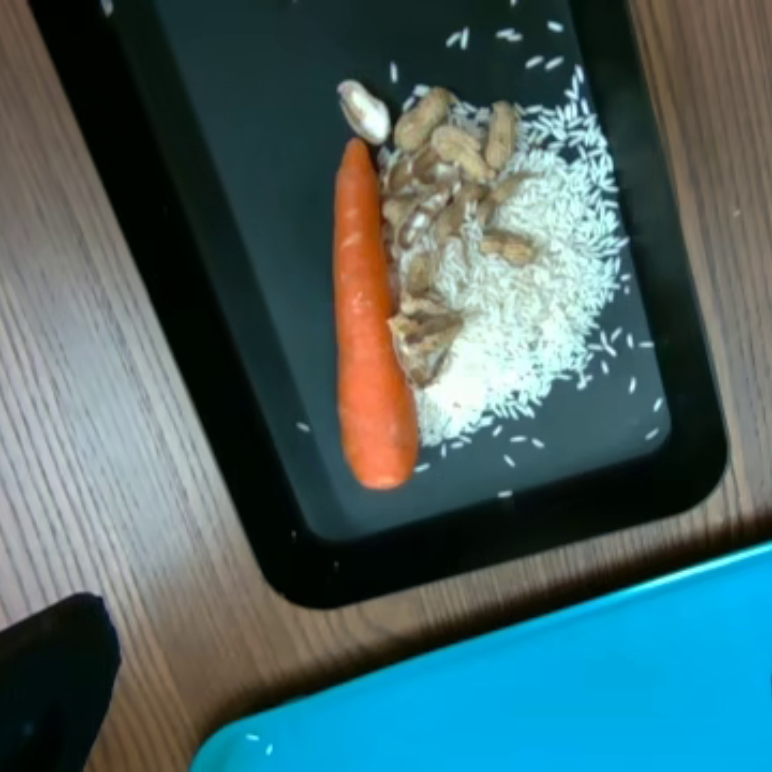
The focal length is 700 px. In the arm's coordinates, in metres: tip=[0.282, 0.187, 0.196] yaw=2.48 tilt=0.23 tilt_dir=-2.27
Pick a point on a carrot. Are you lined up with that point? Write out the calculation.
Carrot: at (376, 408)
Where the gripper would land: (443, 372)
Offset right in the picture ≈ -0.026 m
Offset up in the picture ≈ -0.014 m
Picture right, in the arm's axes = (cos(yaw), sin(yaw)) = (cos(2.48), sin(2.48)) = (-0.789, 0.614)
Picture up, in the arm's axes = (-sin(yaw), cos(yaw)) = (-0.614, -0.789)
Move = offset right × picture right + offset up × picture up = -0.026 × (-0.789, 0.614) + (-0.014) × (-0.614, -0.789) = (0.029, -0.005) m
New position = tip + move = (0.282, 0.187) + (0.029, -0.005) = (0.311, 0.182) m
Distance to move = √(0.029² + (-0.005)²) = 0.029 m
Lined up (within 0.02 m)? 0.029 ≥ 0.02, so no
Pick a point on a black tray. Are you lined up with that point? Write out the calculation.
Black tray: at (181, 63)
Where the gripper would land: (443, 372)
Offset right in the picture ≈ -0.103 m
Offset up in the picture ≈ 0.115 m
Picture right, in the arm's axes = (cos(yaw), sin(yaw)) = (cos(2.48), sin(2.48)) = (-0.789, 0.614)
Picture up, in the arm's axes = (-sin(yaw), cos(yaw)) = (-0.614, -0.789)
Move = offset right × picture right + offset up × picture up = -0.103 × (-0.789, 0.614) + 0.115 × (-0.614, -0.789) = (0.011, -0.154) m
New position = tip + move = (0.282, 0.187) + (0.011, -0.154) = (0.293, 0.033) m
Distance to move = √(0.011² + (-0.154)²) = 0.154 m
Lined up (within 0.02 m)? 0.154 ≥ 0.02, so no
